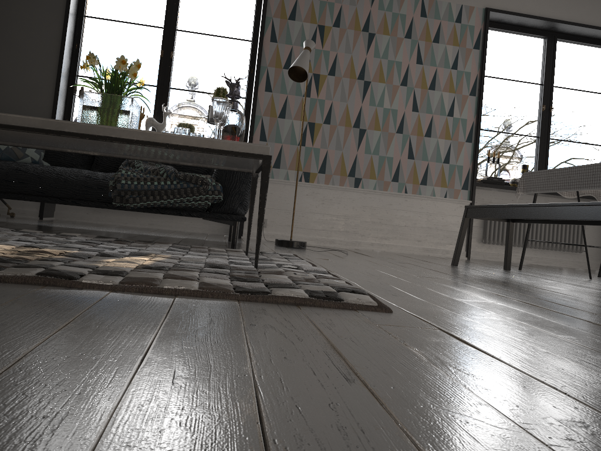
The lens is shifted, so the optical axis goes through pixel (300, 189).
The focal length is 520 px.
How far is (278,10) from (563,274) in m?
3.51

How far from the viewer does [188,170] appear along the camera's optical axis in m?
3.78

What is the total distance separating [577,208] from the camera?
2.66 m

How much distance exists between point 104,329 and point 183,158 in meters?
1.58

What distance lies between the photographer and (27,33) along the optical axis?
4.74 m

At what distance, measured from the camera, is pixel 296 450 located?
506 millimetres

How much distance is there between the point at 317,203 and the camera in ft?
16.7

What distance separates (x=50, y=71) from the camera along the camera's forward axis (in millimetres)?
4755

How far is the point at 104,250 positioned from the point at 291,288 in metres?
1.00

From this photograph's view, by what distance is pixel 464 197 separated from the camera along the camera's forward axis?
5.32 m

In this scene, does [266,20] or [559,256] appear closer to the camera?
[266,20]

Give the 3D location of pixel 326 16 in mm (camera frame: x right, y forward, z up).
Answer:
(260, 5177, 1732)

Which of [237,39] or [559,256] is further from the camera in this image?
[559,256]

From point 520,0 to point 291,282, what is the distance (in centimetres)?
509

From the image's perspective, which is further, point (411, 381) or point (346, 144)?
point (346, 144)

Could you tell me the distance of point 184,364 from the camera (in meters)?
0.74

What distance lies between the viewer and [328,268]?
8.46 feet

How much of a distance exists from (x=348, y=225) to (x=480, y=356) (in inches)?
163

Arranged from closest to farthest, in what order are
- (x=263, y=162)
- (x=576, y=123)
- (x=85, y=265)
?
1. (x=85, y=265)
2. (x=263, y=162)
3. (x=576, y=123)

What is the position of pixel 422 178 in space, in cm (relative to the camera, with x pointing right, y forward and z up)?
(123, 526, 11)

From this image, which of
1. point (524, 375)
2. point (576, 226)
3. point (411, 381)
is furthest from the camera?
point (576, 226)

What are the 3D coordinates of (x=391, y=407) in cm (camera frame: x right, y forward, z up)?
(11, 65, -27)

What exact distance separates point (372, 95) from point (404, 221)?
51.4 inches
